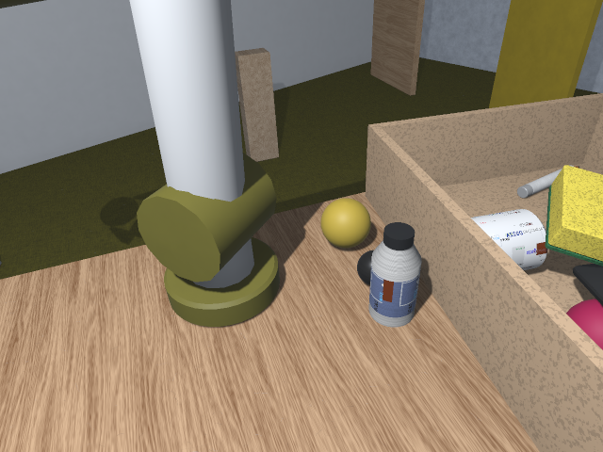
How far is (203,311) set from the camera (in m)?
0.47

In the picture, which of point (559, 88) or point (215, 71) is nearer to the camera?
point (215, 71)

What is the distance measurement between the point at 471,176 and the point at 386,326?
0.35m

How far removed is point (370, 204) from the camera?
67.5 cm

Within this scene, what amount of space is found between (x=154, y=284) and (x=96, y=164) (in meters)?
2.31

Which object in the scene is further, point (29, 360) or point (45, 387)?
point (29, 360)

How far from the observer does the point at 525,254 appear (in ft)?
1.59

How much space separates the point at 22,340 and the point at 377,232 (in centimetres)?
45.4

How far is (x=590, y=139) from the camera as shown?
28.30 inches

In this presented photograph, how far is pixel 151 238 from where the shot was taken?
0.45 m

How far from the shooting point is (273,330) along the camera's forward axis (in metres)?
0.47

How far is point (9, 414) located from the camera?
40.7 cm

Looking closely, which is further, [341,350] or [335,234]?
[335,234]

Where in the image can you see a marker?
(538,185)

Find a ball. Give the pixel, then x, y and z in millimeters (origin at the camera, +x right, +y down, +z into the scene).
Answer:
(346, 222), at (56, -4, 546)

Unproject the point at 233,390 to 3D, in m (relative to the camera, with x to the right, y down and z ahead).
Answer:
(-0.066, 0.158, 0.417)

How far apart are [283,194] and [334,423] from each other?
183.2 centimetres

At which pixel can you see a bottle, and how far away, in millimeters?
(395, 277), 431 millimeters

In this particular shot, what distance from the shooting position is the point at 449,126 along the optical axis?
64.5 centimetres

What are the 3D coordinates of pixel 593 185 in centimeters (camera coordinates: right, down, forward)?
(32.1, -4.5, 47.7)
